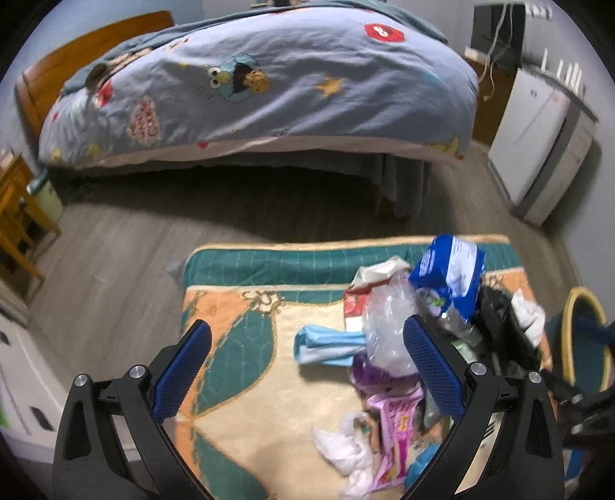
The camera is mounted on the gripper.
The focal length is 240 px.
what is distance of the spot at [273, 281] to the camera
Use inches. Roughly is fine. 11
Depth of the spot at [497, 233] from the viewer (inches)? Roughly is fine. 25
What depth does the camera see the spot at [191, 91] at (inches)? Roughly is fine. 16
the depth at the spot at [180, 176] (inches)? Roughly is fine. 31
Who is nearer to the camera, the spot at [172, 275] or the spot at [323, 260]? spot at [323, 260]
Judging from the image, how far is the spot at [273, 281] from the spot at [110, 297] (inches)? Roughly is fine. 23
For this image, determine the depth of the spot at [110, 297]. Use inches. Roughly is fine. 20
